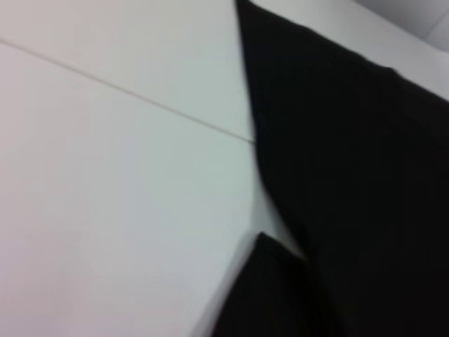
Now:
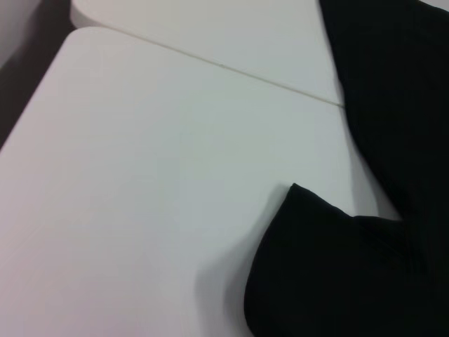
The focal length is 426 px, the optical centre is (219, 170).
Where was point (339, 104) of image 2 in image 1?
[249, 140]
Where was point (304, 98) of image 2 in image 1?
[215, 132]
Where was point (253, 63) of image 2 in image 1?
[166, 93]
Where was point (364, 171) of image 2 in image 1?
[266, 209]
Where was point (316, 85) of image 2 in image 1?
[228, 119]
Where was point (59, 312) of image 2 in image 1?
out of view
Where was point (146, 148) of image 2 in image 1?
[33, 177]
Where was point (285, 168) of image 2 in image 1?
[186, 203]
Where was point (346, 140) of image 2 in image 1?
[252, 177]
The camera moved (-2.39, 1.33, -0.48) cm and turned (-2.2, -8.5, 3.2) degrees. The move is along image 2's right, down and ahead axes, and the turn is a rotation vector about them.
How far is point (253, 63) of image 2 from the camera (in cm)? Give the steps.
In image 1: (166, 93)
Lens distortion: small
With the camera's turn undone = (166, 93) rotated by (2.2, 8.5, -3.2) degrees = (225, 78)
Shift in x = 225 - 253 = -28 px
Pixels from centre = 225 - 219 = 6 px
Depth = (focal length * move right - pixels from centre * move ahead) / shift = (426 * (-2.39) - 6 * (-0.48)) / (-28) = (-1018.14 - (-2.88)) / (-28) = -1015.26 / (-28) = 36.3 cm
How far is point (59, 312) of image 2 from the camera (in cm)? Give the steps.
In image 1: out of view, so can't triangulate
Depth ≈ 19.4 cm
